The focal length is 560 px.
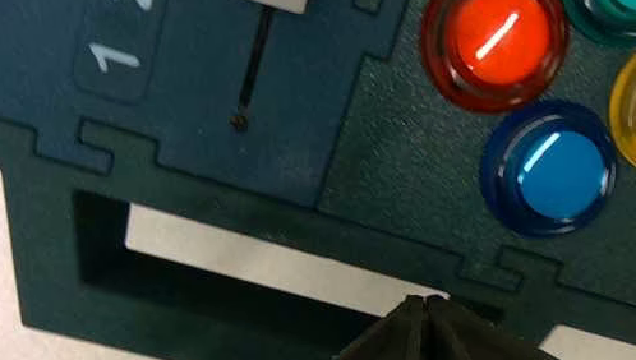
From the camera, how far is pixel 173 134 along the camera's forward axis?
12.3cm

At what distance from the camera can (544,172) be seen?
111mm

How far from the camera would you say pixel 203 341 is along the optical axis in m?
0.136

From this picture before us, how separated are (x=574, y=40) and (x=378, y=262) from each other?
64 mm

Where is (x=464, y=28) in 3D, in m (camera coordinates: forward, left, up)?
(0.109, -0.029, 0.030)

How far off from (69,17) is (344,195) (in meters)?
0.066

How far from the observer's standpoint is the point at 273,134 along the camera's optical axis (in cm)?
12.2

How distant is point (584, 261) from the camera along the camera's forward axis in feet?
0.408

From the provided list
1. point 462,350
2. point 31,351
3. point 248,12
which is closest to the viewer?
point 462,350

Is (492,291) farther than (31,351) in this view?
No

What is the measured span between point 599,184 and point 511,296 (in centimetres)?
3.4

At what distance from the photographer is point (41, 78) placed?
122 millimetres

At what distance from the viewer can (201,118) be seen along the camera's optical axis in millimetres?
122

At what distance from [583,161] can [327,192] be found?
5.5cm

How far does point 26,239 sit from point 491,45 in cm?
10.9

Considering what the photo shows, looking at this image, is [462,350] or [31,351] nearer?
[462,350]

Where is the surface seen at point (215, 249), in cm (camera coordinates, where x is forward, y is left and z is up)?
(22.3, 3.9, -2.8)

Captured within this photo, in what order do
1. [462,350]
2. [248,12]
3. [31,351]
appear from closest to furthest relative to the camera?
[462,350], [248,12], [31,351]

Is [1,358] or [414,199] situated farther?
[1,358]

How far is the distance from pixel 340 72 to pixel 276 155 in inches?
0.88

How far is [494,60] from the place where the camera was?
10.9cm

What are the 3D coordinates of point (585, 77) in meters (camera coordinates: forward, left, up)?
(0.113, -0.057, 0.022)

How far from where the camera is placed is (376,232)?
12.6cm
